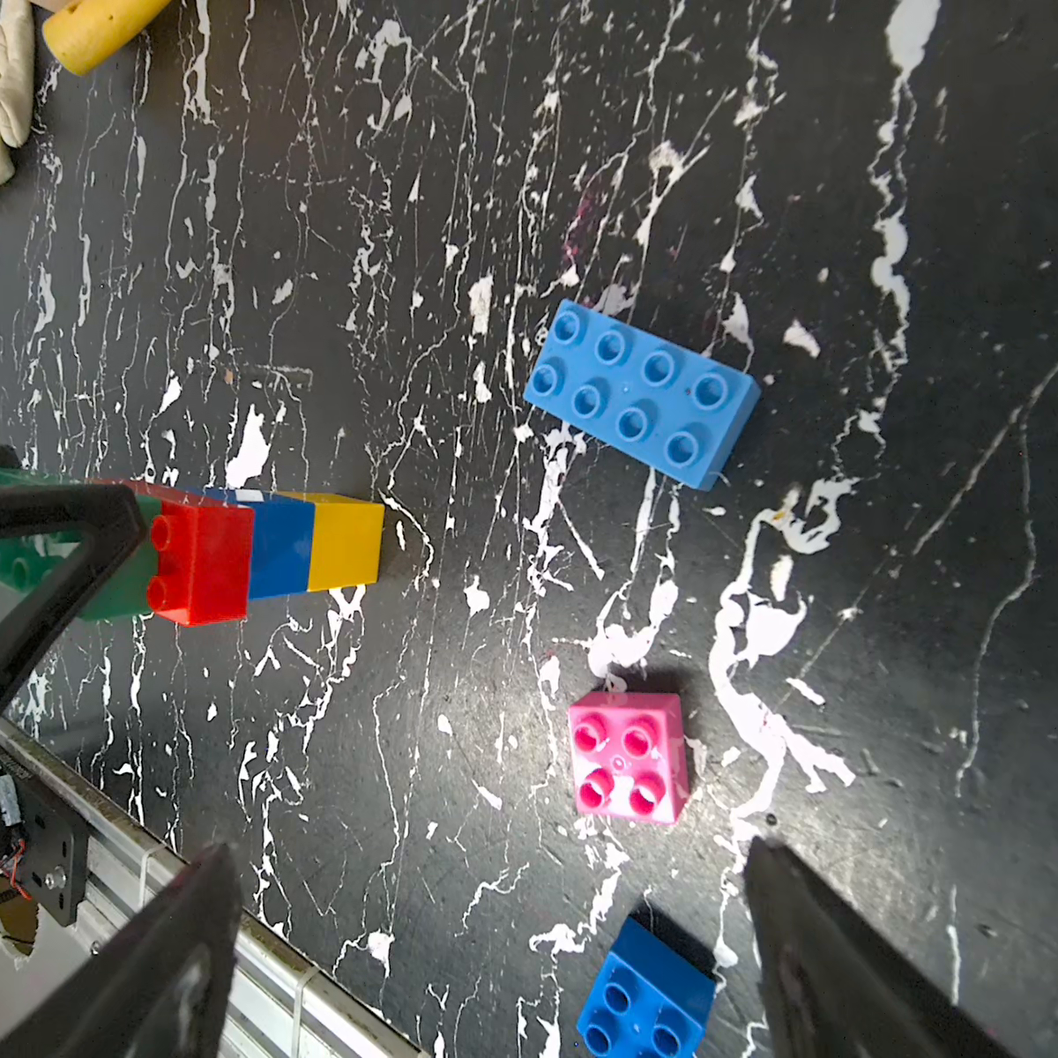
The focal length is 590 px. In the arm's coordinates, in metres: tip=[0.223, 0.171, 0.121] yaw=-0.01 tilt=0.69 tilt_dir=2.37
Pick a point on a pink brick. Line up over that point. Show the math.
Pink brick: pixel (624, 729)
Where the gripper would land: (663, 720)
Error right in the image ≈ -0.011 m
Error up in the image ≈ -0.004 m
Image right, in the arm's axes = (cos(yaw), sin(yaw)) = (cos(-0.01), sin(-0.01)) = (1.000, -0.010)
Image up, in the arm's axes = (-sin(yaw), cos(yaw)) = (0.010, 1.000)
Move = error right × image right + error up × image up = -0.011 × (1.000, -0.010) + (-0.004) × (0.010, 1.000) = (-0.011, -0.004) m
Goal = tip + move = (0.223, 0.171) + (-0.011, -0.004) = (0.212, 0.167) m
Distance to move = √((-0.011)² + (-0.004)²) = 0.012 m
Lined up to begin with (within 0.02 m)? 0.012 < 0.02, so yes
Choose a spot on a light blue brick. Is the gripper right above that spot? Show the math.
Light blue brick: pixel (654, 398)
Where the gripper would land: (663, 720)
Error right in the image ≈ -0.003 m
Error up in the image ≈ 0.087 m
Image right, in the arm's axes = (cos(yaw), sin(yaw)) = (cos(-0.01), sin(-0.01)) = (1.000, -0.010)
Image up, in the arm's axes = (-sin(yaw), cos(yaw)) = (0.010, 1.000)
Move = error right × image right + error up × image up = -0.003 × (1.000, -0.010) + 0.087 × (0.010, 1.000) = (-0.002, 0.087) m
Goal = tip + move = (0.223, 0.171) + (-0.002, 0.087) = (0.221, 0.258) m
Distance to move = √((-0.002)² + 0.087²) = 0.087 m
Lined up (within 0.02 m)? 0.087 ≥ 0.02, so no
